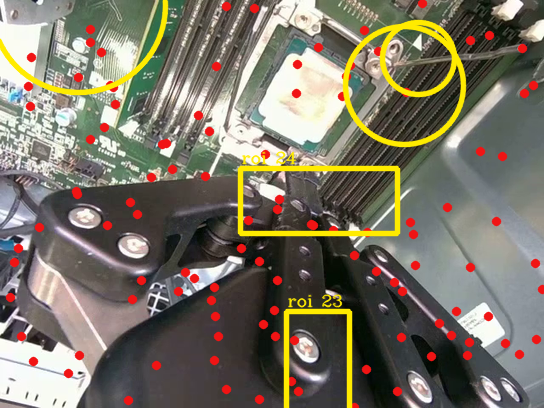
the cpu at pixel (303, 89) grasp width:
4.3 centimeters
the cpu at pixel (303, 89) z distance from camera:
18.7 centimeters
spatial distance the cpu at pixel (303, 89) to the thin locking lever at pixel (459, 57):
8.5 centimeters
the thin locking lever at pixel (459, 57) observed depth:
17.9 centimeters
